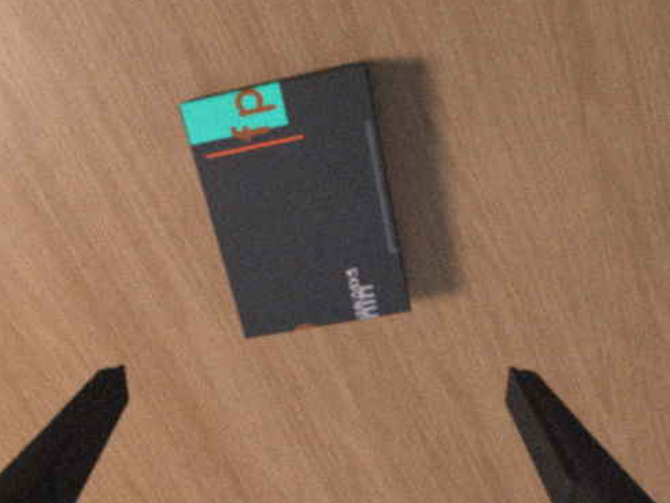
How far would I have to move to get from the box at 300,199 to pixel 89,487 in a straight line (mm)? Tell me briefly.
My estimate is 186 millimetres.
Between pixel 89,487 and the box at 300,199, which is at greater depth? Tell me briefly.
Pixel 89,487, I'd say.
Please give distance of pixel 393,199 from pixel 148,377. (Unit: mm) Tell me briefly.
Just about 134 millimetres.
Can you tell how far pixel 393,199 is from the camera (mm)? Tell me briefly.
227 millimetres from the camera.
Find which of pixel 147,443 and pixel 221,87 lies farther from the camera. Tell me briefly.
Pixel 147,443.
